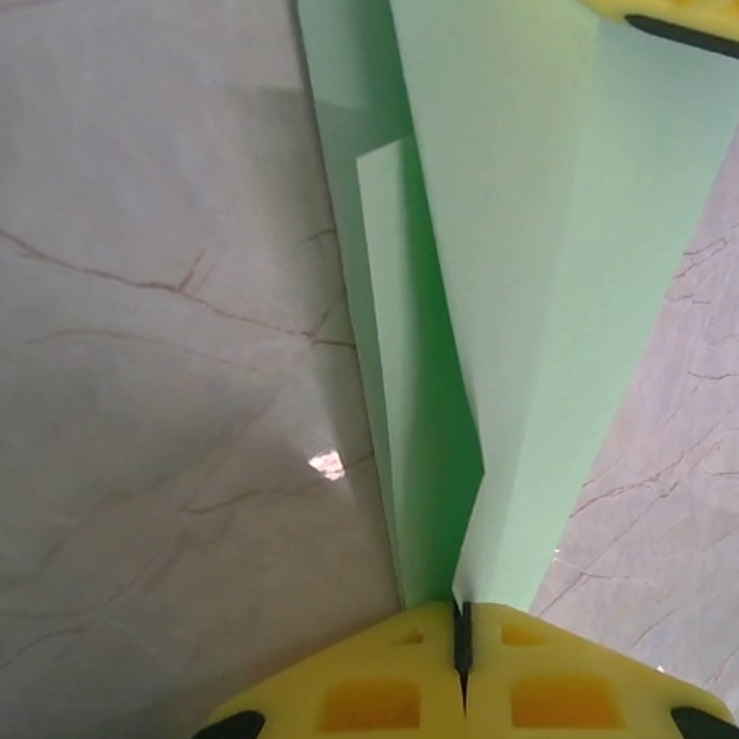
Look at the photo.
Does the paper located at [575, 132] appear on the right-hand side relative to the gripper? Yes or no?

Yes.

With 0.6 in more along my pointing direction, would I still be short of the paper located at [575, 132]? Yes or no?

Yes.

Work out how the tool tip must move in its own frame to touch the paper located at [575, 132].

Right: 0.6 in / up: 2.6 in / forward: 1.1 in.

